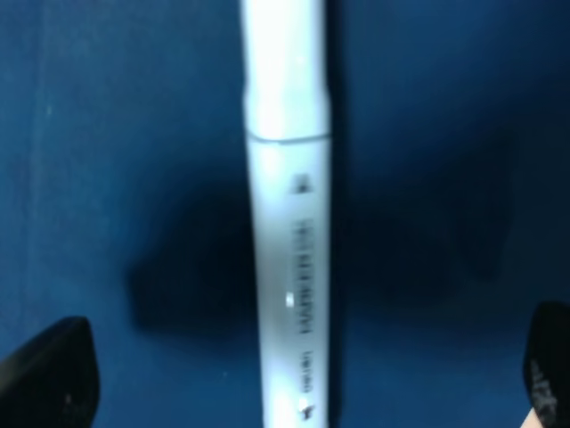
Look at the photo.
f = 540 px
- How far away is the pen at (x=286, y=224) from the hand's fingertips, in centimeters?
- 3.1 centimeters
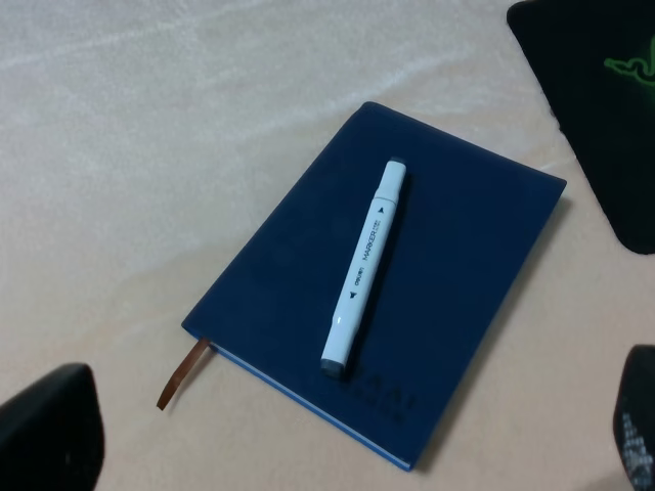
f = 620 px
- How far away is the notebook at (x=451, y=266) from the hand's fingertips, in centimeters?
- 26.1 centimeters
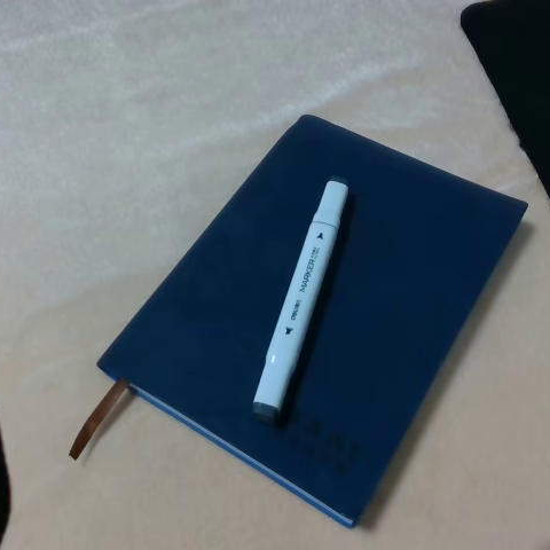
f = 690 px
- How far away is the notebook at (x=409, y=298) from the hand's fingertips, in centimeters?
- 26.3 centimeters
